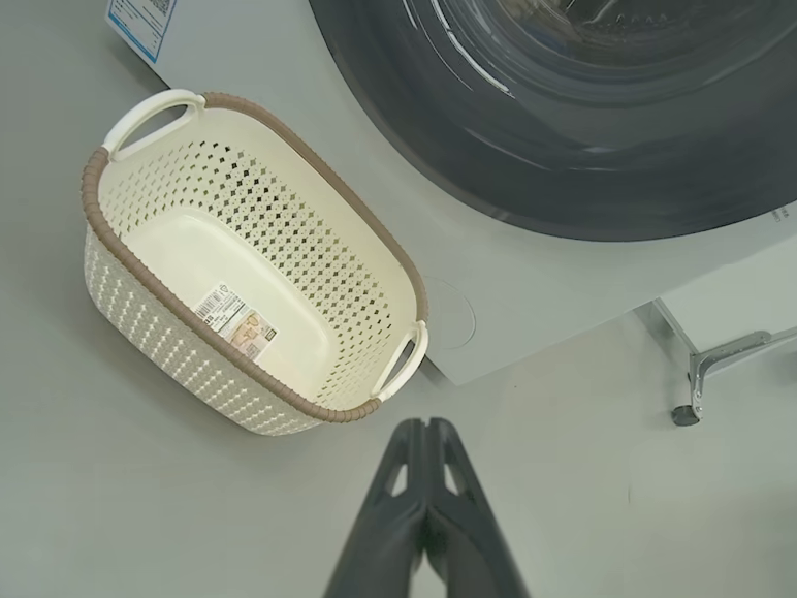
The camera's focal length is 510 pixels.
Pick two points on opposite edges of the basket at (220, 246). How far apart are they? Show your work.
Actual size ≈ 28.8 cm
Endpoints: (109, 134), (379, 405)
Size in the image = sqrt((379 - 109)^2 + (405 - 134)^2) = 383 px
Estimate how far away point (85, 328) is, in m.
0.433
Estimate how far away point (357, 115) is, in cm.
47.8
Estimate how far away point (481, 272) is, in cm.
54.1
